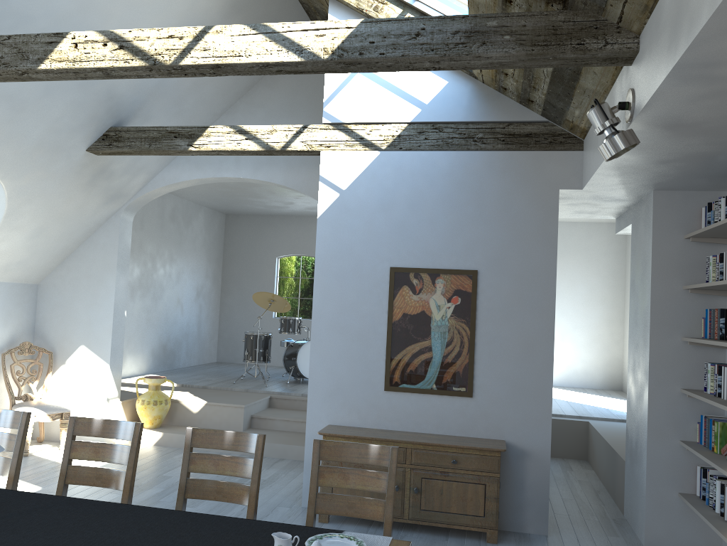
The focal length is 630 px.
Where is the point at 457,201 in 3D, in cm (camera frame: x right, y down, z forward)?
(79, -60, 530)

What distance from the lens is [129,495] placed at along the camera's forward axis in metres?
3.53

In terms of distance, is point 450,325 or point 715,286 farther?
point 450,325

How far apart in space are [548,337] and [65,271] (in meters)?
5.56

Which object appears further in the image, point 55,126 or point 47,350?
point 47,350

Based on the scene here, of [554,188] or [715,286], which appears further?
[554,188]

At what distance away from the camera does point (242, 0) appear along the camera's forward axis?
580 centimetres

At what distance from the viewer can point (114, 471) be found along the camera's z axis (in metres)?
3.60

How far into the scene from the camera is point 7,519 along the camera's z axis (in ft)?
8.90

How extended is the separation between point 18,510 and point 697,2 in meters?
3.48

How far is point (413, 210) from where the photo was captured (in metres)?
5.37

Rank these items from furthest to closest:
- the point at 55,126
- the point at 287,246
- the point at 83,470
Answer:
the point at 287,246
the point at 55,126
the point at 83,470

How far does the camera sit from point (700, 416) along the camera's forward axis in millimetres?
4829

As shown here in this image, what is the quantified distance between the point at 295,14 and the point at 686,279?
4521 mm

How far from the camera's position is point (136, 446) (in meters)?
3.59

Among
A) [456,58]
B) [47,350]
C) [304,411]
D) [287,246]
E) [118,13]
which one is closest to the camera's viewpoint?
[456,58]

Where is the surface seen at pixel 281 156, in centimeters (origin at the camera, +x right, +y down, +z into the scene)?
(-91, -129, 699)

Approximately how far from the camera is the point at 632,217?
5.69m

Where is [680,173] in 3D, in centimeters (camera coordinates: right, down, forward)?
(220, -69, 437)

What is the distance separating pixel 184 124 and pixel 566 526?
542 centimetres

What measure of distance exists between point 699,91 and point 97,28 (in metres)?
4.31

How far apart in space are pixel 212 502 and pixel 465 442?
2228 millimetres

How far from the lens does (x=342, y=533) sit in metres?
2.70
